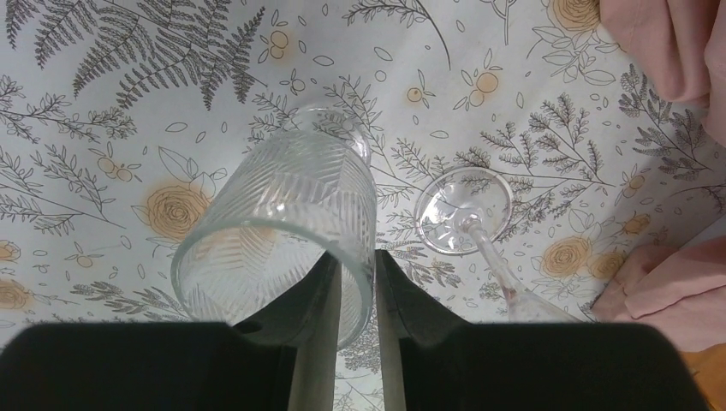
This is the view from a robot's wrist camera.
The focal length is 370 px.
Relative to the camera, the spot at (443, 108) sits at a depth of 215mm.
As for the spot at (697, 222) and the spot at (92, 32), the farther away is the spot at (697, 222).
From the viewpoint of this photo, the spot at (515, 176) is 243mm away.
